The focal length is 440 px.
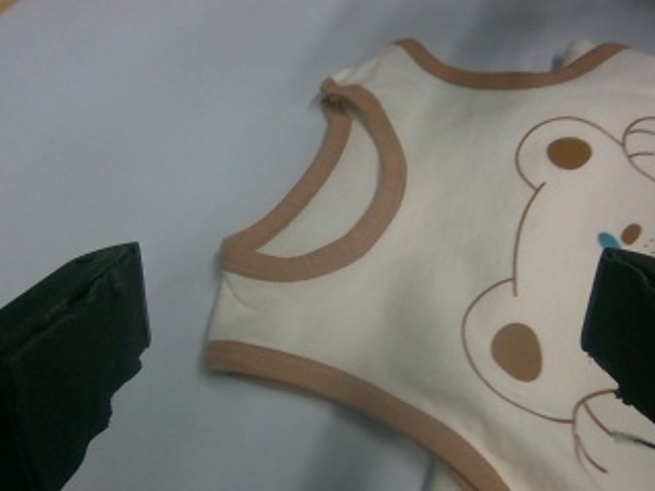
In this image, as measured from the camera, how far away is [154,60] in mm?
268

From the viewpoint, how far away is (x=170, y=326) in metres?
0.187

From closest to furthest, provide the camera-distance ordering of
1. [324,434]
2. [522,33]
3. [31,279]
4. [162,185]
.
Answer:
[324,434] → [31,279] → [162,185] → [522,33]

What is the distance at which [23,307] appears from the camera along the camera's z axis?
0.213ft

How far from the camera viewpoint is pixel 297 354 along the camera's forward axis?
0.593ft

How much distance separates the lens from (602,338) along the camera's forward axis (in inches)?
3.23

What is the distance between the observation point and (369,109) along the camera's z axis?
24.6 cm

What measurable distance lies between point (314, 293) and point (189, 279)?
5.6 centimetres

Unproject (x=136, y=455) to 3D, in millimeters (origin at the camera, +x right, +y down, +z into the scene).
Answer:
(-71, 78, 163)

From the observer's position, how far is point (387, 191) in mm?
222

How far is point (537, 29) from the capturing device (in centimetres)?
29.2

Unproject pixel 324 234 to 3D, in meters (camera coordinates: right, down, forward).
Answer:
(-0.001, -0.005, 0.209)

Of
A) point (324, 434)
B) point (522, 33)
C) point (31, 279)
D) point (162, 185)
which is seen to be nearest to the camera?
point (324, 434)

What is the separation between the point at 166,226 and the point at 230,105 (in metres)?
0.083

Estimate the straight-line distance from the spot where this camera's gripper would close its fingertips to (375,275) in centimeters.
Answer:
8.8

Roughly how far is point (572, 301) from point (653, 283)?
0.134 metres

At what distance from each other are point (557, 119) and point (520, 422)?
0.163m

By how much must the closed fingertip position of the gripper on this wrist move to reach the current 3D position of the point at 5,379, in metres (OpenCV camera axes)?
(-0.049, 0.010, -0.058)

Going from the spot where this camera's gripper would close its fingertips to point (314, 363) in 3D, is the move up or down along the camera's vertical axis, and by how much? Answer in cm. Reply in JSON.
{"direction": "down", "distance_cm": 4.1}

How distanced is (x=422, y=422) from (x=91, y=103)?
24.1 cm

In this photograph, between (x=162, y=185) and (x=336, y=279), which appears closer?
(x=336, y=279)

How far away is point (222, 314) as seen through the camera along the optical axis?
189mm

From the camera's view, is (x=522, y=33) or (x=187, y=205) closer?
(x=187, y=205)

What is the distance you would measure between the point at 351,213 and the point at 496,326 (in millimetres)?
83

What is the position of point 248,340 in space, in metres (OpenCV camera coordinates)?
(-0.033, 0.039, 0.183)

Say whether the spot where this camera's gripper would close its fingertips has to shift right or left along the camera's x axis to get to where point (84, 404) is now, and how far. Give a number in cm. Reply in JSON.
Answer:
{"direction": "left", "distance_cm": 4.7}

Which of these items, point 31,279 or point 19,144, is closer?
point 31,279
